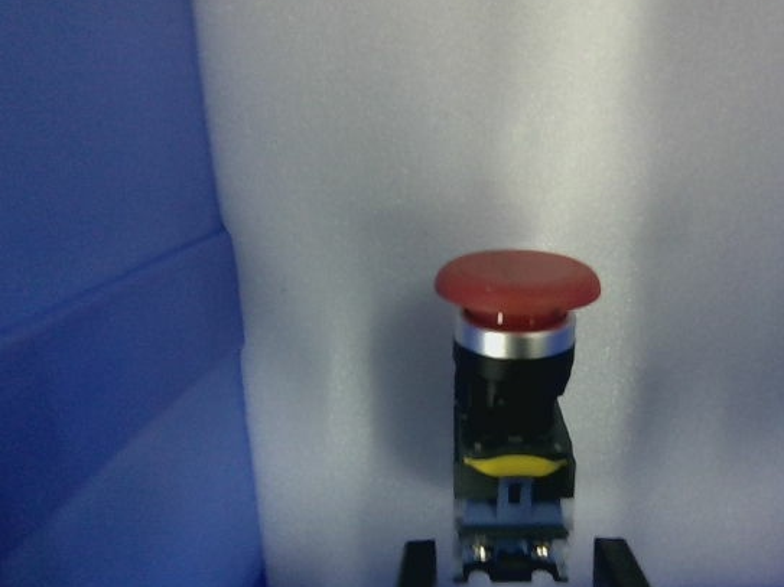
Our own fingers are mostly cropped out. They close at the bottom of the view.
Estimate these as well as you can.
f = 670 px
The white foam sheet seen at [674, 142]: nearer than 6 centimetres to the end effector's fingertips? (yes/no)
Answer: No
